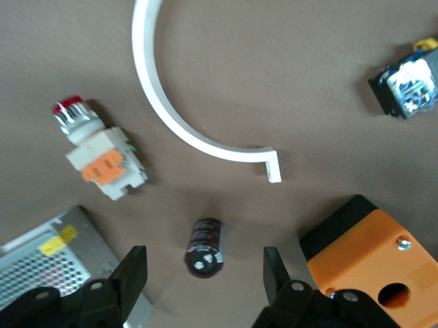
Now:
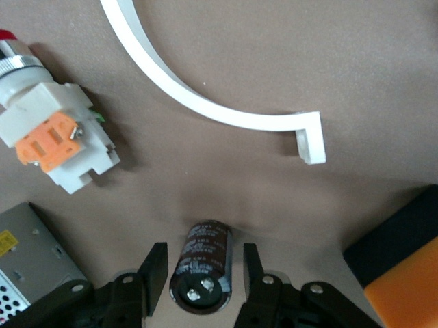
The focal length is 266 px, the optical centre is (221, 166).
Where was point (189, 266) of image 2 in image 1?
[196, 247]
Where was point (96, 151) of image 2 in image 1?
[133, 172]
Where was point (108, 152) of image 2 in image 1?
[140, 173]
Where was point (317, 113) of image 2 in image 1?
[275, 151]
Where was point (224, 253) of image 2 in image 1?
[218, 238]
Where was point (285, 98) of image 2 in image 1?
[257, 137]
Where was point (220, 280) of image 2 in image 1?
[215, 255]
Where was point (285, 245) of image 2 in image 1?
[259, 235]
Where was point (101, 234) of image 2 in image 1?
[130, 228]
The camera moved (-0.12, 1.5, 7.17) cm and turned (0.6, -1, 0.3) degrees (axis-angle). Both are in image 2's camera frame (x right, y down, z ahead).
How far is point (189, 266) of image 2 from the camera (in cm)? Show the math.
In image 1: (196, 247)
Lens distortion: small
With the camera's turn undone = (196, 247) rotated by (-0.6, 1, -0.3) degrees = (201, 250)
Shift in y = 250 - 266 = -16 px
Pixels from centre = 250 - 166 = 84 px
Depth = (focal length · move down - pixels from centre · move ahead) / shift = (266 · 1.5 - 84 · 7.17) / (-16) = (399 - 602.28) / (-16) = -203.28 / (-16) = 12.7 cm
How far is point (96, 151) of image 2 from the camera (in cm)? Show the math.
In image 1: (133, 172)
Lens distortion: small
With the camera's turn undone = (133, 172) rotated by (-0.6, 1, -0.3) degrees = (138, 175)
Shift in x = 138 - 96 = 42 px
Pixels from centre = 138 - 221 = -83 px
Depth = (focal length · move right - pixels from centre · move ahead) / shift = (266 · (-0.12) - (-83) · 7.17) / 42 = (-31.92 - (-595.11)) / 42 = 563.19 / 42 = 13.4 cm
